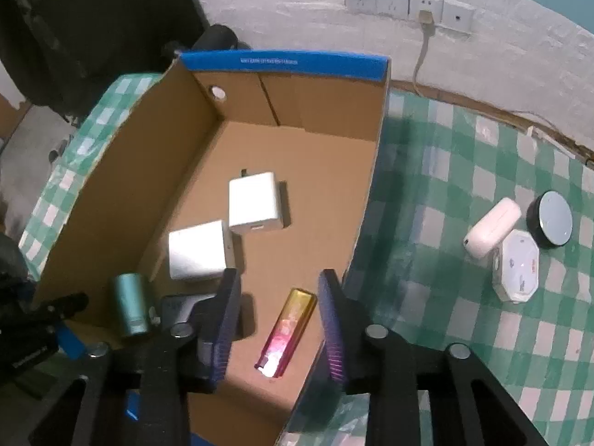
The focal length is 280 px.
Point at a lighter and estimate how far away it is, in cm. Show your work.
Location: (286, 332)
Edge pixels: (273, 327), (300, 340)
Apparent size = √((300 − 273)² + (340 − 327)²) = 30 px
True size ≈ 2.6 cm
Depth = focal length × true size / apparent size = 280 × 2.6 / 30 = 24.3 cm
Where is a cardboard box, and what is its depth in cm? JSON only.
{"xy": [336, 173], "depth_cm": 29.0}
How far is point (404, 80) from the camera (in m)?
0.701
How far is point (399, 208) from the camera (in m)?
0.255
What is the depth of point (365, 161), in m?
0.286
